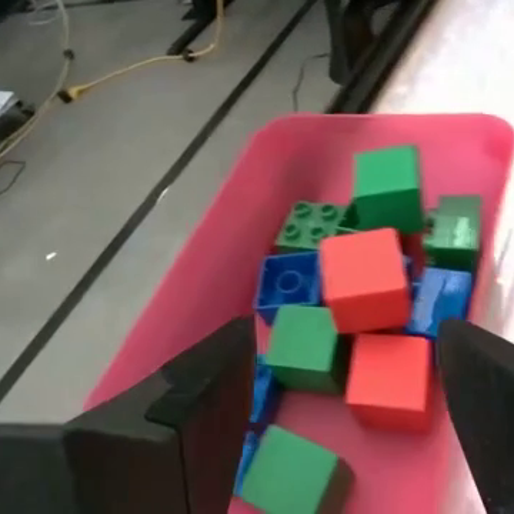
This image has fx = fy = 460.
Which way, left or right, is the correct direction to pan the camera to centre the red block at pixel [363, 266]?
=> Right.
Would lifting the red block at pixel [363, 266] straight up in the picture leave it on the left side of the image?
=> No.
